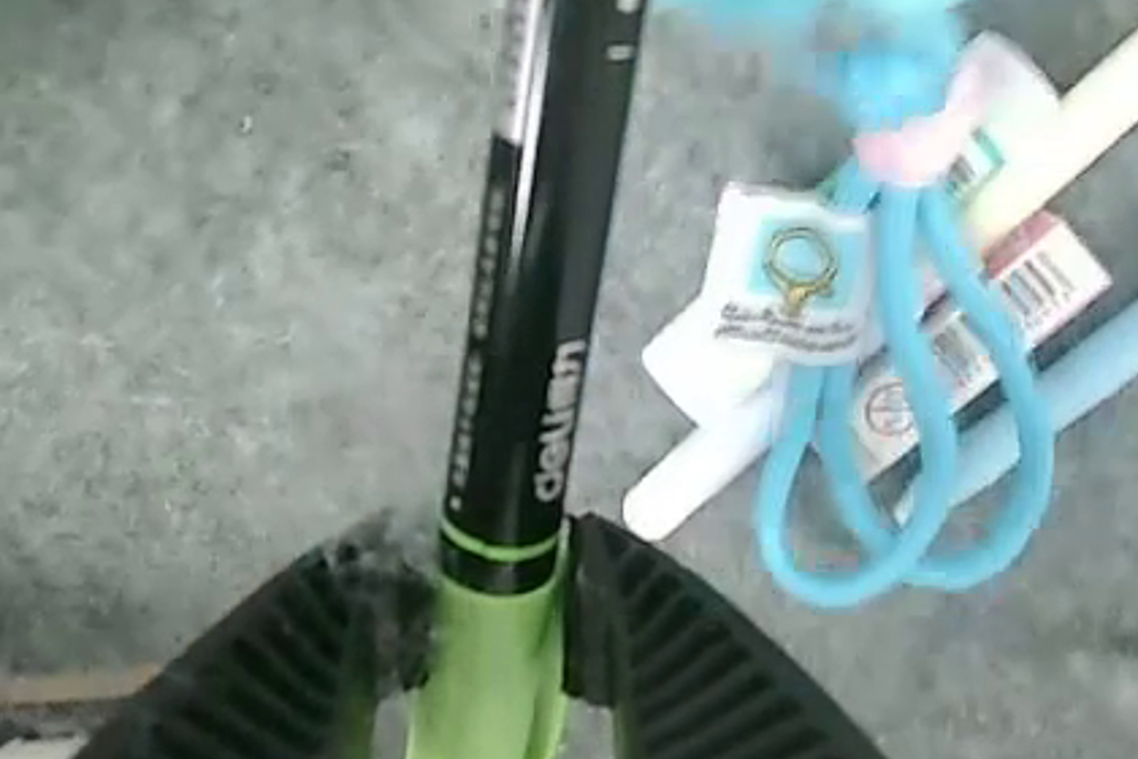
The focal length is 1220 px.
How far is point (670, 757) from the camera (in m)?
0.097
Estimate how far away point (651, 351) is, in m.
0.224
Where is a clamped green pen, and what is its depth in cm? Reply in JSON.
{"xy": [486, 714], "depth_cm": 12.8}
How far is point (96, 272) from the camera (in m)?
0.222
